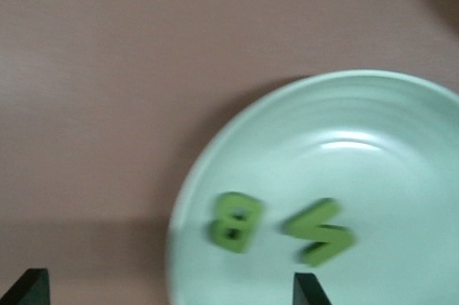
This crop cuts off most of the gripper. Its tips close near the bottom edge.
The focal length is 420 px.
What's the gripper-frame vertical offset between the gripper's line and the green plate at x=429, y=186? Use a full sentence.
The up/down offset of the green plate from the tool axis, in the gripper's frame, is 2.6 centimetres up.
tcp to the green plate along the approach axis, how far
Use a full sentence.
Measured along the approach axis, the fingertips are short of the green plate by 7.4 centimetres.
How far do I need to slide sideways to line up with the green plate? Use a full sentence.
Taken left-right from the claw, the green plate is located 14.1 centimetres right.
